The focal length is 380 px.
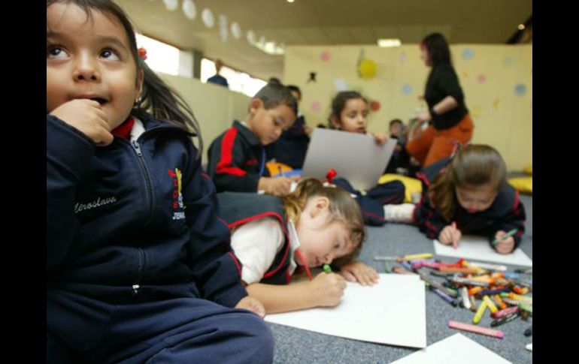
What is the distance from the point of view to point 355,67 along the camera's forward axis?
3.08m

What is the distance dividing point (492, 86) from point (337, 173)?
2235 millimetres

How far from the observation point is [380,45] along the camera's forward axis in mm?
2822

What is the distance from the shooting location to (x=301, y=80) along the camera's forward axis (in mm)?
3135

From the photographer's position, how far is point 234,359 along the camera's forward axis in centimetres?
40

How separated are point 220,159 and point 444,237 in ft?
2.20

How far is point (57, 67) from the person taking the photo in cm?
35

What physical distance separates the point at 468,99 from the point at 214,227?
9.81ft

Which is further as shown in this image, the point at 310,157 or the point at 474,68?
the point at 474,68

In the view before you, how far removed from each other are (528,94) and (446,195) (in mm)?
2321

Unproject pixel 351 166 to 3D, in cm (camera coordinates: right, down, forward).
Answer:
(22, -6, 136)

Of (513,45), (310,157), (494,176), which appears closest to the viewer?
(494,176)

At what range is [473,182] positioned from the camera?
0.96 metres

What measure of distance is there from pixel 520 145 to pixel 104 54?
330cm

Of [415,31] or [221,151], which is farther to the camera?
[415,31]

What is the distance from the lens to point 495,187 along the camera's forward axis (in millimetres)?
972

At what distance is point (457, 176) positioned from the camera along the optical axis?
0.99 metres

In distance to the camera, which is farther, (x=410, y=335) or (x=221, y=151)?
(x=221, y=151)

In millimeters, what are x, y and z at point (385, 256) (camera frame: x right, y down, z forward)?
(242, 188, 953)

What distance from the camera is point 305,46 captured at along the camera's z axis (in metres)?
2.76

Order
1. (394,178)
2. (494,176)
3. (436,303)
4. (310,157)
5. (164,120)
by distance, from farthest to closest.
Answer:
(394,178) → (310,157) → (494,176) → (436,303) → (164,120)

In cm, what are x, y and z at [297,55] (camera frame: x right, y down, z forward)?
(6, -97, 288)

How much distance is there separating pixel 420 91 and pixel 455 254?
2.30m
